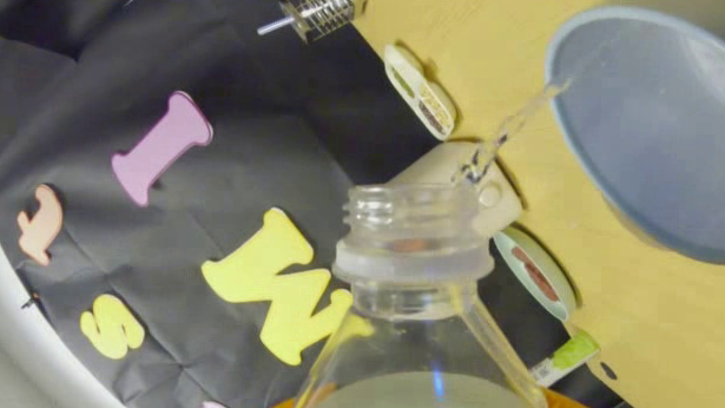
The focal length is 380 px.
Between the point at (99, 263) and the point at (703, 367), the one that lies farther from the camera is the point at (99, 263).
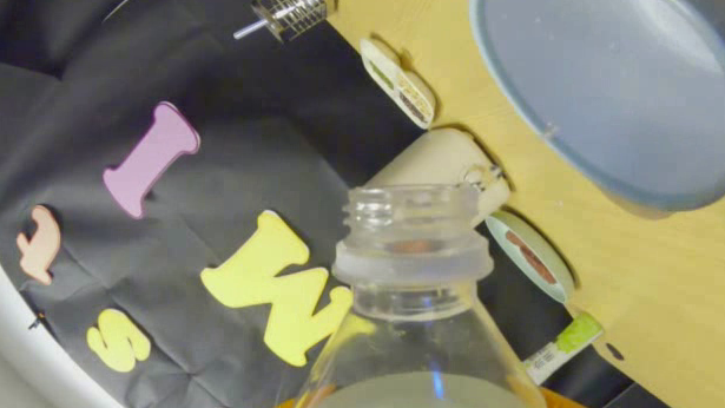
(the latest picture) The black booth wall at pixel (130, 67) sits 73.9 centimetres from the camera.
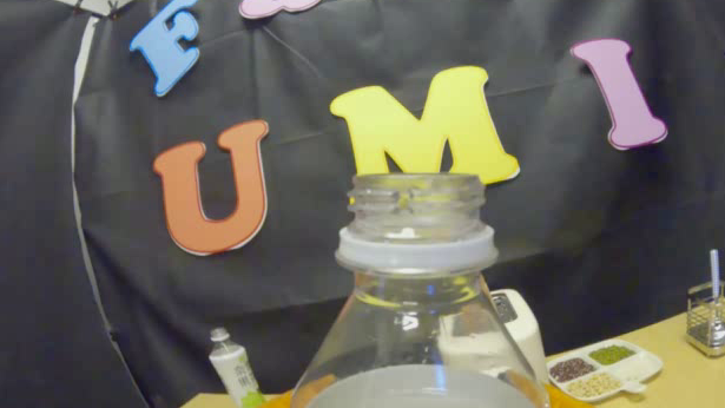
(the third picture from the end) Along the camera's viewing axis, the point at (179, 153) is 77.4 centimetres out.
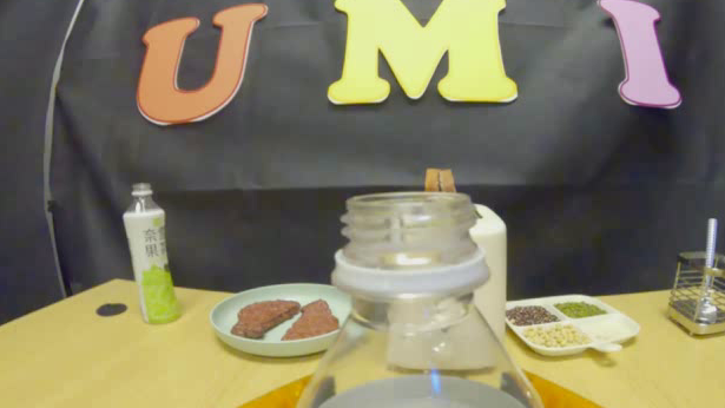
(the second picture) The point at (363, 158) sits 73.3 centimetres from the camera.
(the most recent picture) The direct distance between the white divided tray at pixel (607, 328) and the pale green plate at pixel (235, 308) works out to 48.4 centimetres.
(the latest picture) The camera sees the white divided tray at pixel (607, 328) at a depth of 35.1 centimetres.
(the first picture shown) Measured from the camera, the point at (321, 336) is 81.1 centimetres away.
